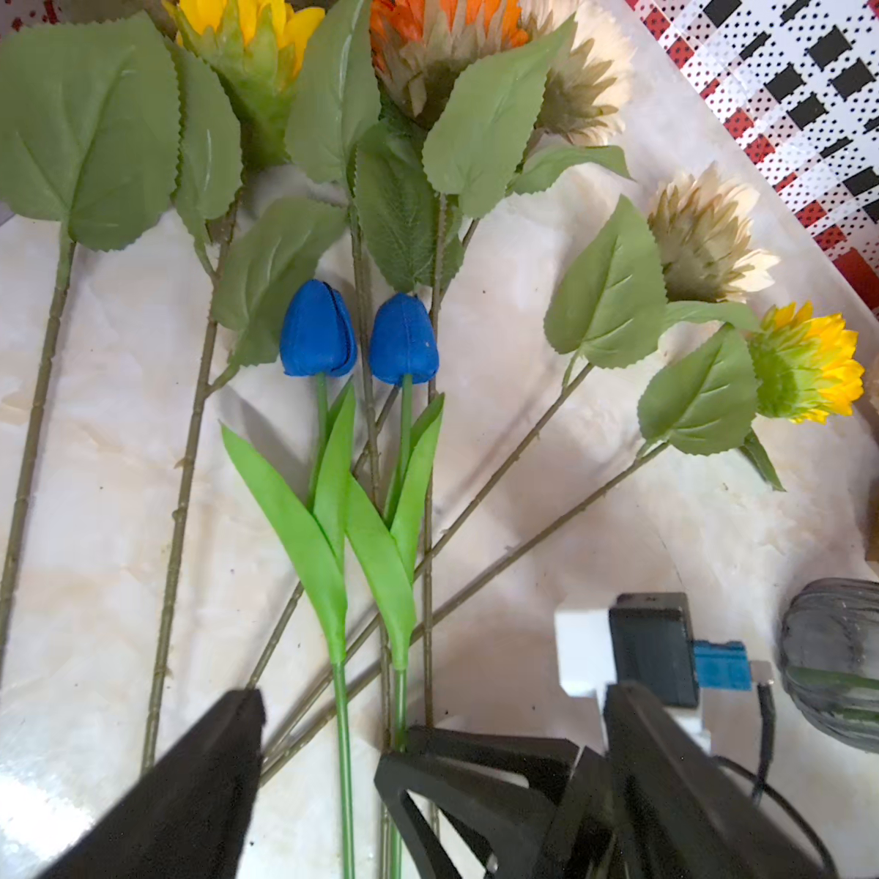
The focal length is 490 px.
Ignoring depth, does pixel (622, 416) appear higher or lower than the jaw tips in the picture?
higher
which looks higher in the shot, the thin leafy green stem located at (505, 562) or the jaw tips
the thin leafy green stem located at (505, 562)
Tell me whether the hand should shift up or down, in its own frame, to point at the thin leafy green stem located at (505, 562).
down
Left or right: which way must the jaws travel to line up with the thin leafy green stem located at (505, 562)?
right
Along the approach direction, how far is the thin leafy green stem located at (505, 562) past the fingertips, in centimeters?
15.5
